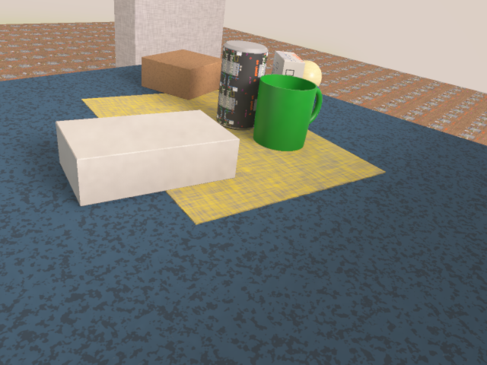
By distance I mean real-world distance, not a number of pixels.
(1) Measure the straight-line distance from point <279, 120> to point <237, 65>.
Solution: 10.2 centimeters
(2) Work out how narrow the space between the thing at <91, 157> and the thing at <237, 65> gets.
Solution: 8.1 centimeters
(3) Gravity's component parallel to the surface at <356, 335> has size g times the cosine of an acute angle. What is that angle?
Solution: 90 degrees
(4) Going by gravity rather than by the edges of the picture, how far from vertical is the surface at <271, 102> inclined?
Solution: 0 degrees
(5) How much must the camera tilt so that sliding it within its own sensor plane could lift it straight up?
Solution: 28 degrees
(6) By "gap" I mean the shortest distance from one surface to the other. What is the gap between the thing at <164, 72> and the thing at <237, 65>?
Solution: 9.2 centimeters
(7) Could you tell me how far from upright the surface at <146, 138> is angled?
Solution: 90 degrees
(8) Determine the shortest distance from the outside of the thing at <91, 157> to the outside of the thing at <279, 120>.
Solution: 8.5 centimeters
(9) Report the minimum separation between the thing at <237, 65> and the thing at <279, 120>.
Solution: 0.9 centimeters
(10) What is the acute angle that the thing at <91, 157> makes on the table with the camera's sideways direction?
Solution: 32 degrees
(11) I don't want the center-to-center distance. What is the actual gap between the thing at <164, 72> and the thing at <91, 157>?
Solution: 19.4 centimeters
